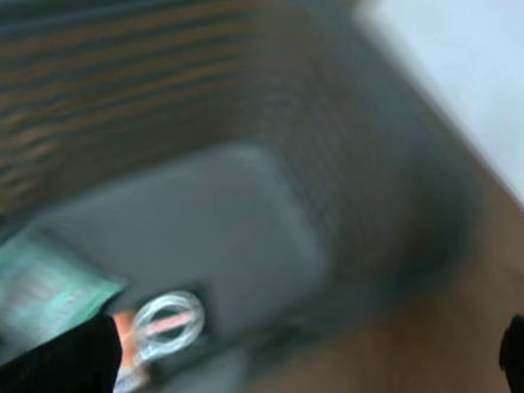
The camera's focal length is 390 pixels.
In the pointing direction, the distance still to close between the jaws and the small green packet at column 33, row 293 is 22.8 cm.
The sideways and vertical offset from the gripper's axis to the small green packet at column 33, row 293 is 27.0 cm left and 17.6 cm down.
